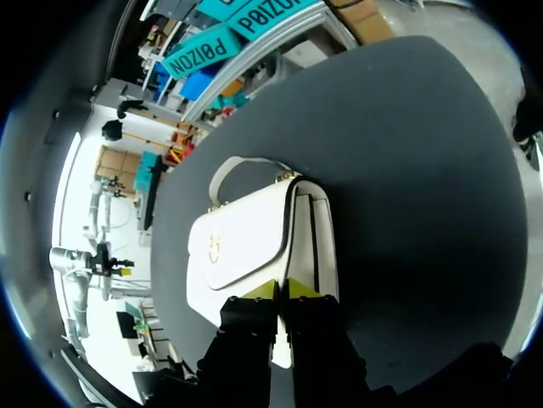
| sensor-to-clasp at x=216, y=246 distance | 6.9 in |
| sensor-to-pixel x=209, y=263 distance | 7.0 in |
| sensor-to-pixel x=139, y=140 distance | 90.9 in |
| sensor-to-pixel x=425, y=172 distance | 4.3 in |
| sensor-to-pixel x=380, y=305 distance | 4.5 in |
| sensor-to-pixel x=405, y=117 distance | 4.8 in |
